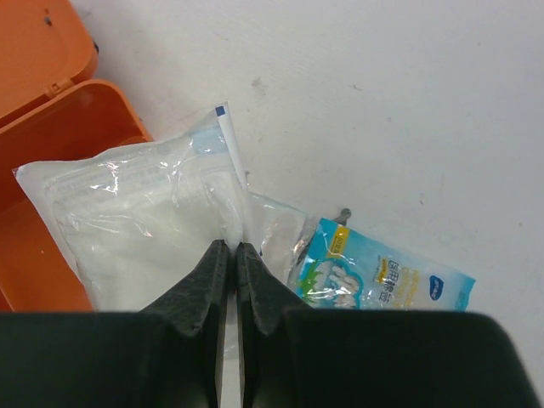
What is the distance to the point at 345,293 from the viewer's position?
361 mm

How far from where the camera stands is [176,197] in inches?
5.90

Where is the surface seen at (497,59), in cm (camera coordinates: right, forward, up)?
(24.2, 41.7, 15.6)

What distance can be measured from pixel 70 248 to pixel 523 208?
434mm

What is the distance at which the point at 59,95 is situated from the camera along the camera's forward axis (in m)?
0.24

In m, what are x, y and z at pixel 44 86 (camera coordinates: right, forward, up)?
(-0.160, 0.244, 0.083)

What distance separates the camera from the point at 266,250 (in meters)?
0.36

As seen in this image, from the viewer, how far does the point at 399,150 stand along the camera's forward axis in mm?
396

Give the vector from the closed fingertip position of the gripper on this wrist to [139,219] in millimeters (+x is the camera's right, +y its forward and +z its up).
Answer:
(-39, 2, 11)

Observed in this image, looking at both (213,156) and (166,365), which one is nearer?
(166,365)

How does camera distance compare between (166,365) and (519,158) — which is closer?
(166,365)

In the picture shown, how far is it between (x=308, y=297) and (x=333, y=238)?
2.44 inches

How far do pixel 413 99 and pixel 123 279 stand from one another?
35.7cm

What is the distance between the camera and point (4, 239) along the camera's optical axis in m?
0.34

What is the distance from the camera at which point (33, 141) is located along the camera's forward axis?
0.26m

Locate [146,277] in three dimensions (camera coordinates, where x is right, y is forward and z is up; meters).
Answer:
(-0.054, 0.154, -0.032)

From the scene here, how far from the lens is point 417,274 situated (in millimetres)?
375

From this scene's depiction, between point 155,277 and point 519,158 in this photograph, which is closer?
point 155,277

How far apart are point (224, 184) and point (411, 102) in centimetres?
31.8

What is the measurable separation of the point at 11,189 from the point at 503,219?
48.5 cm

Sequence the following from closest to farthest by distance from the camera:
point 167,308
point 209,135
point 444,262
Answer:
point 167,308, point 209,135, point 444,262

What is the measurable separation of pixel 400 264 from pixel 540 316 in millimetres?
161

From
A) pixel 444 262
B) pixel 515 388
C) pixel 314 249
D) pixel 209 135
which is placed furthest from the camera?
pixel 444 262

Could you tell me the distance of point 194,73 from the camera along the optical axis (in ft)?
1.23

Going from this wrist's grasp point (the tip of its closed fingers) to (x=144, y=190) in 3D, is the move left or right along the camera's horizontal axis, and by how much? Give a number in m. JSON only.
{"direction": "left", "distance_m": 0.036}

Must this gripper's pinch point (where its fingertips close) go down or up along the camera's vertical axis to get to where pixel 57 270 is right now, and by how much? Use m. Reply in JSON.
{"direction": "down", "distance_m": 0.047}

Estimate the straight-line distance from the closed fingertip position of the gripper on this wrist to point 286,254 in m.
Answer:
0.22
